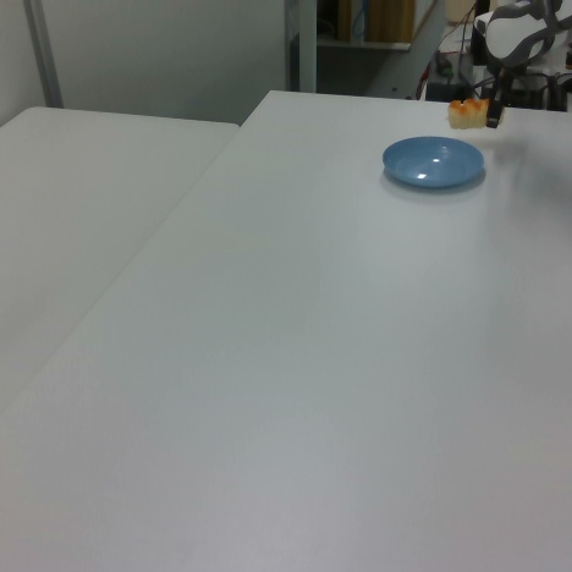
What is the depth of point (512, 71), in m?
1.435
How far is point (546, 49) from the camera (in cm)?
127.8
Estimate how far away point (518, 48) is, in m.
1.246
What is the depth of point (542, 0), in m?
1.174
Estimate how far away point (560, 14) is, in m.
1.152
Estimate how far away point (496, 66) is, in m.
1.441
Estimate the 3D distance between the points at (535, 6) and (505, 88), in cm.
28.7
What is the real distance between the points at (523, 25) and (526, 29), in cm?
0.9
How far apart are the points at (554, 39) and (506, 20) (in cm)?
9.4
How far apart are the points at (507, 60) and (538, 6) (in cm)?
11.2
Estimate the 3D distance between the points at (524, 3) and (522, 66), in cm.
19.2
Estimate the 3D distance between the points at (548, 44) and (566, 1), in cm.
13.5
